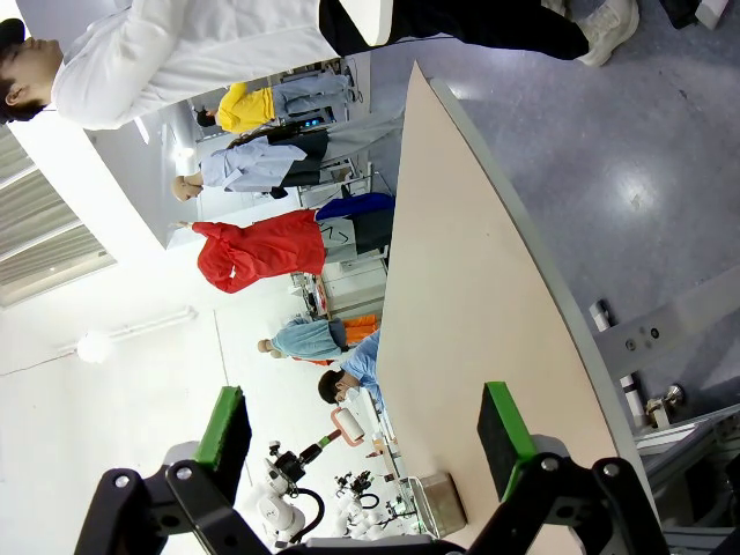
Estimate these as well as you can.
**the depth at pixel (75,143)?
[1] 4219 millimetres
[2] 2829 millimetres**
[2] 2829 millimetres

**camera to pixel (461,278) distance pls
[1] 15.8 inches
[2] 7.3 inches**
[1] 15.8 inches

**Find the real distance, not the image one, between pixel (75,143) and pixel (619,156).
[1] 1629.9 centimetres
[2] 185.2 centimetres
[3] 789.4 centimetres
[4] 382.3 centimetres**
[4] 382.3 centimetres

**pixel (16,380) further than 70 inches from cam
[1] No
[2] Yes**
[2] Yes

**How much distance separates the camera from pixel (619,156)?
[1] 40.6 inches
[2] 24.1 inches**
[1] 40.6 inches

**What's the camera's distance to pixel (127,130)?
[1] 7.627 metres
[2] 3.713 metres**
[2] 3.713 metres

